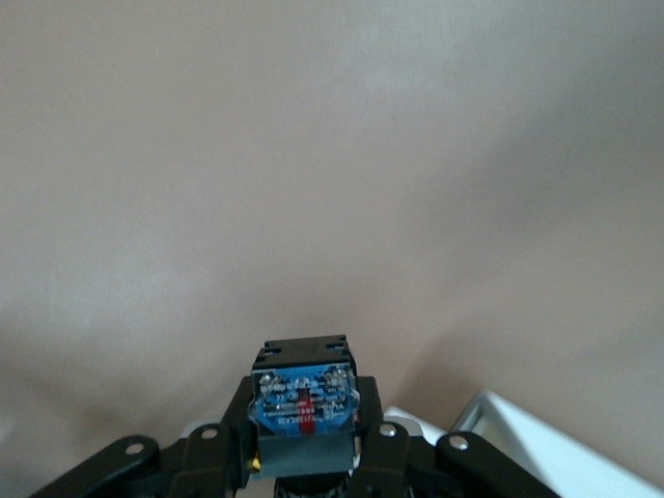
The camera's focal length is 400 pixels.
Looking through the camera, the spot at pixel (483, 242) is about 32 cm away.
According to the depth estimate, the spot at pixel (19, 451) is 35 cm from the camera.
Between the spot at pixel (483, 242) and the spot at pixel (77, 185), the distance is 32 cm.
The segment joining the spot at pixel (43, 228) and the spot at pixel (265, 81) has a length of 21 cm.
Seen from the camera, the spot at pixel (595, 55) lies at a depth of 29 cm.
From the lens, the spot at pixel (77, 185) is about 31 cm away.
